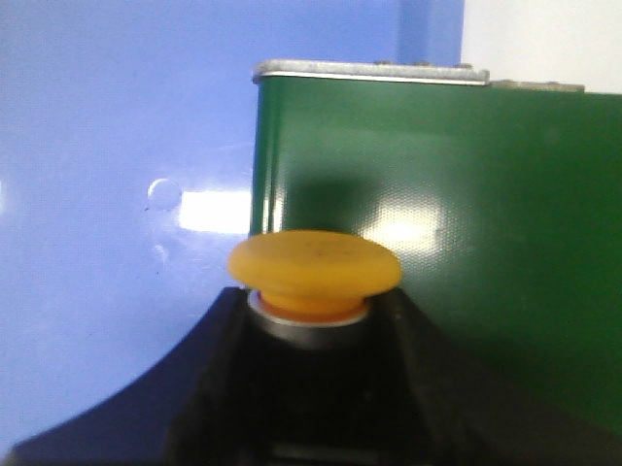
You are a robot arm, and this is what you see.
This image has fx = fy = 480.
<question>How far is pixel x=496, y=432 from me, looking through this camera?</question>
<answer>0.062 m</answer>
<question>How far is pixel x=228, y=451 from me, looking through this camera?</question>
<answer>0.095 m</answer>
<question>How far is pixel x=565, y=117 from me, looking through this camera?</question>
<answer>0.167 m</answer>
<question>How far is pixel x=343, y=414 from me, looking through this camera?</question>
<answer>0.107 m</answer>
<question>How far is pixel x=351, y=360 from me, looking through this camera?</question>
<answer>0.108 m</answer>
